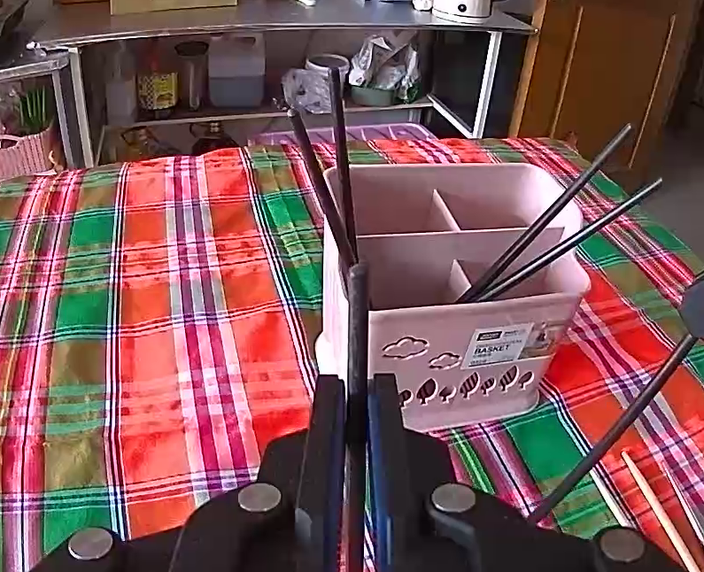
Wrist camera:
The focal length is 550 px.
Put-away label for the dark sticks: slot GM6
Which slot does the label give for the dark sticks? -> Slot GM6
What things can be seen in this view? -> A pink divided basket, dark sticks, light wooden sticks, a plaid cloth, a black gripper, and a metal shelf with bottles and bags behind.
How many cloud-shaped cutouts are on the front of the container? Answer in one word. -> Two
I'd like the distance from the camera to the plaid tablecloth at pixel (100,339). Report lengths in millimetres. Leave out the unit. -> 374
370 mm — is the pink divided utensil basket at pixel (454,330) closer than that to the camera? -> Yes.
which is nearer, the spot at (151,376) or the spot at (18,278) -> spot at (151,376)
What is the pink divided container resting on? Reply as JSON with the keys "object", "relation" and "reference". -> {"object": "pink divided container", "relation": "on", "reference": "plaid cloth"}
